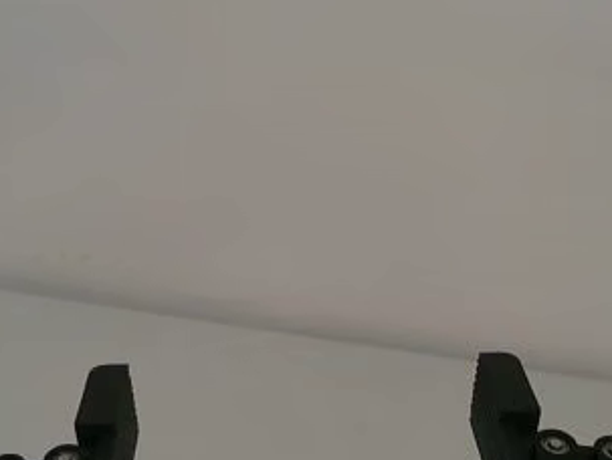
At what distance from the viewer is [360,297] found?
514 mm

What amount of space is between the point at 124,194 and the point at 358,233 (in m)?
0.156

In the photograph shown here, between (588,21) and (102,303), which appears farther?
(102,303)

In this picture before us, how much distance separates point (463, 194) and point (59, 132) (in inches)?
10.08

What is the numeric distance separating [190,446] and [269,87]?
206mm

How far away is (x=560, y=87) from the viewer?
430mm

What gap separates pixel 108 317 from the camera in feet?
1.710

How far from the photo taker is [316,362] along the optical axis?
1.592 feet

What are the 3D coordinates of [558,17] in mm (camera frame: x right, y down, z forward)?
(127, -107, 416)

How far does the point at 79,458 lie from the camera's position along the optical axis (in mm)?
146

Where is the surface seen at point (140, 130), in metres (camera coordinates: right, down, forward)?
(-0.103, -0.061, 0.496)

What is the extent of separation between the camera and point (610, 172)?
443 millimetres

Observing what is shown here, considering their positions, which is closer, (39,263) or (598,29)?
(598,29)

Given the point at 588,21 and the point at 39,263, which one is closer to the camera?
the point at 588,21

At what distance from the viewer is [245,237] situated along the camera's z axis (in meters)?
0.514

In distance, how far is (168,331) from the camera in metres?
0.507

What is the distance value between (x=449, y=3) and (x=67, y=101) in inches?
9.39

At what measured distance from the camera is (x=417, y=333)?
0.512m

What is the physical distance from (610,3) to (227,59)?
0.204 meters

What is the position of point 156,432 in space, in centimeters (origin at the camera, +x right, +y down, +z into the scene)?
(-8.0, 10.9, 41.4)

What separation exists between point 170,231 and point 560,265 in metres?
0.245
